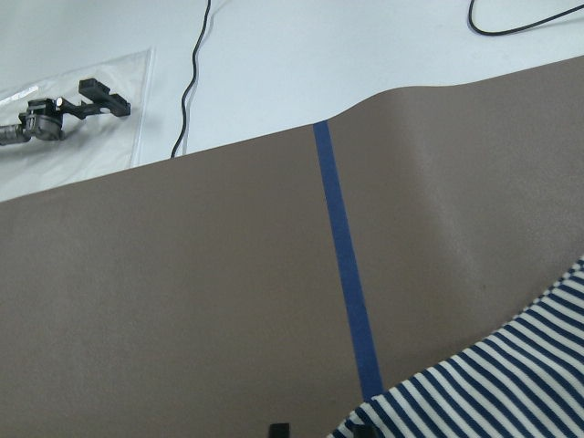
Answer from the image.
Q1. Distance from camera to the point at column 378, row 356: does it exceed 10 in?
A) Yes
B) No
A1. B) No

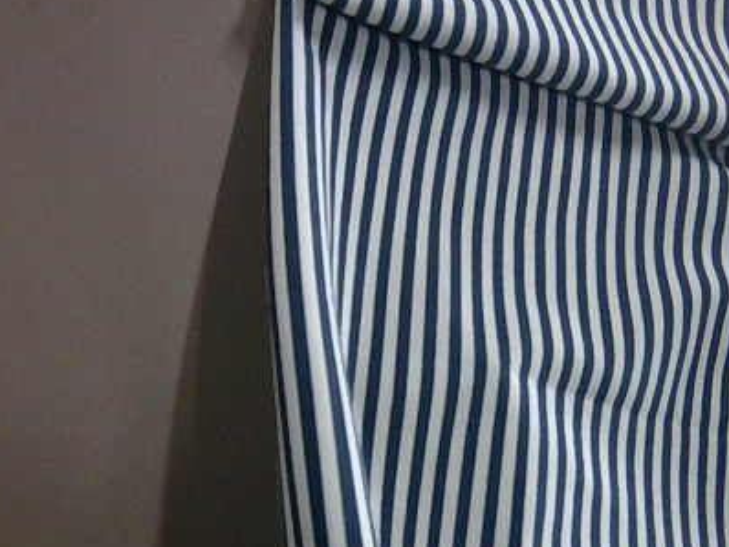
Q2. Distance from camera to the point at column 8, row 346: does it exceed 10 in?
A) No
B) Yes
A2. A) No

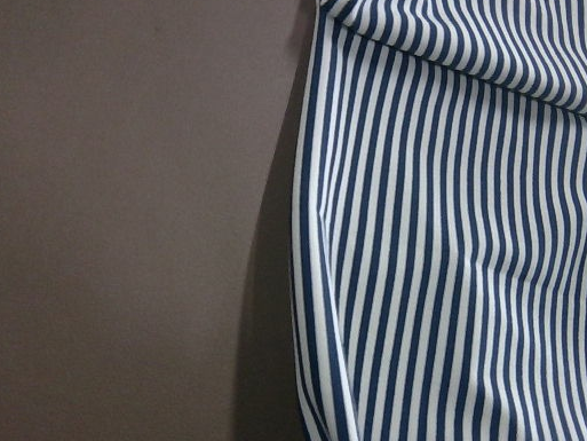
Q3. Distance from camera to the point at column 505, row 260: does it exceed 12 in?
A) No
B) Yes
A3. A) No

